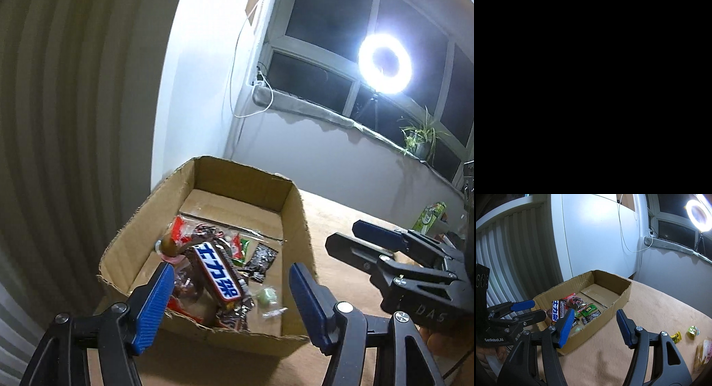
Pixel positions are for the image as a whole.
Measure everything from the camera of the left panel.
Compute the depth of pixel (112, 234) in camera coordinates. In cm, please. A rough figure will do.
28 centimeters, roughly.
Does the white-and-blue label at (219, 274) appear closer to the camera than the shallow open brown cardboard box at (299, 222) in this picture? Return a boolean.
true
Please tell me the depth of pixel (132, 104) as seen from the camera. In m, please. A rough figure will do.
Estimated at 0.18 meters.
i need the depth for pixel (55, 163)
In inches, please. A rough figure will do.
Roughly 8 inches from the viewpoint.
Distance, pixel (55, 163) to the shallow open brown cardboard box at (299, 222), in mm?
It comes to 327 millimeters.
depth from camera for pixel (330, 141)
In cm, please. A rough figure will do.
Looks like 79 centimeters.
